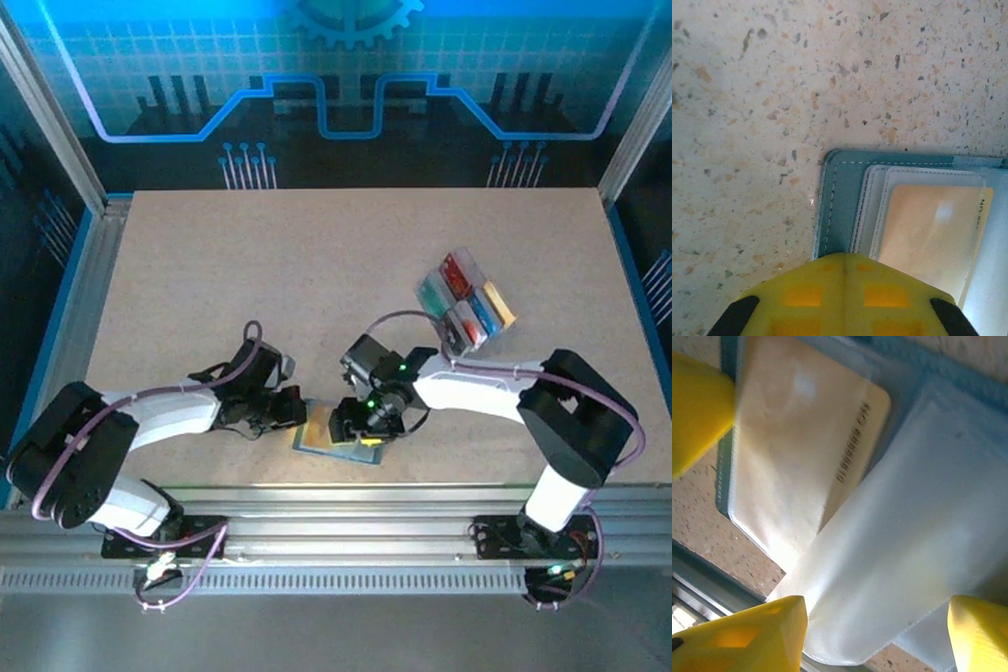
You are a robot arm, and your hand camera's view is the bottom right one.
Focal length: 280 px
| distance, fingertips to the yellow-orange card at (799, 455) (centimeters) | 5.9 |
